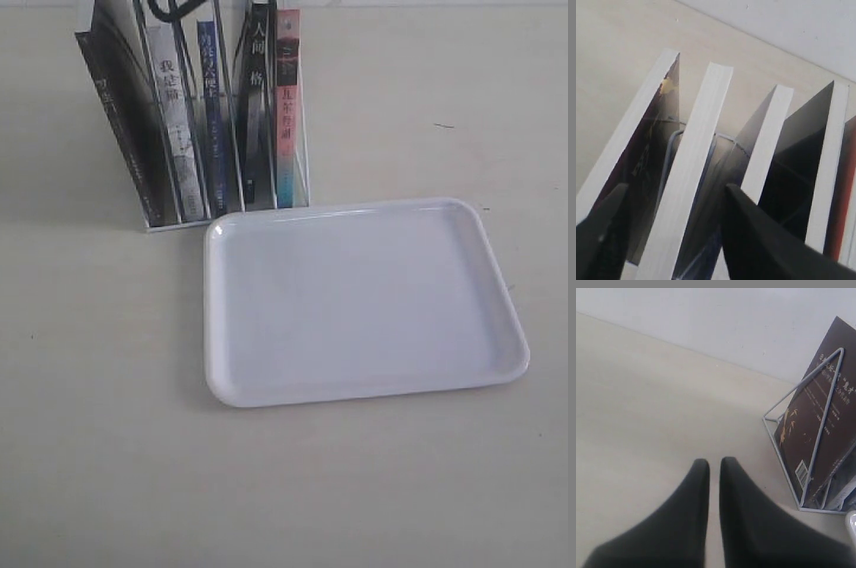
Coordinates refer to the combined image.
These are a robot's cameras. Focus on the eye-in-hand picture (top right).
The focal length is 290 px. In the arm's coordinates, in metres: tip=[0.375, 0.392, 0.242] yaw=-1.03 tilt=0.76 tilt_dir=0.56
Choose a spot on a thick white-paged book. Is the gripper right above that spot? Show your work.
Thick white-paged book: pixel (692, 152)
Going straight down, the gripper lands at: (679, 215)
Gap right in the image ≈ 0.009 m
Gap up in the image ≈ 0.036 m
Image right, in the arm's axes = (cos(yaw), sin(yaw)) = (cos(-1.03), sin(-1.03)) = (0.515, -0.857)
Image up, in the arm's axes = (-sin(yaw), cos(yaw)) = (0.857, 0.515)
Move = gap right × image right + gap up × image up = 0.009 × (0.515, -0.857) + 0.036 × (0.857, 0.515) = (0.035, 0.011) m
New position = tip + move = (0.375, 0.392) + (0.035, 0.011) = (0.410, 0.403) m
Length of the move = √(0.035² + 0.011²) = 0.037 m
Lined up (within 0.02 m)? 0.037 ≥ 0.02, so no
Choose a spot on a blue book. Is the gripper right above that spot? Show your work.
Blue book: pixel (767, 140)
Going straight down, the gripper lands at: (679, 215)
Gap right in the image ≈ 0.053 m
Gap up in the image ≈ 0.044 m
Image right, in the arm's axes = (cos(yaw), sin(yaw)) = (cos(-1.03), sin(-1.03)) = (0.515, -0.857)
Image up, in the arm's axes = (-sin(yaw), cos(yaw)) = (0.857, 0.515)
Move = gap right × image right + gap up × image up = 0.053 × (0.515, -0.857) + 0.044 × (0.857, 0.515) = (0.065, -0.023) m
New position = tip + move = (0.375, 0.392) + (0.065, -0.023) = (0.440, 0.369) m
Length of the move = √(0.065² + (-0.023)²) = 0.069 m
Lined up (within 0.02 m)? 0.069 ≥ 0.02, so no
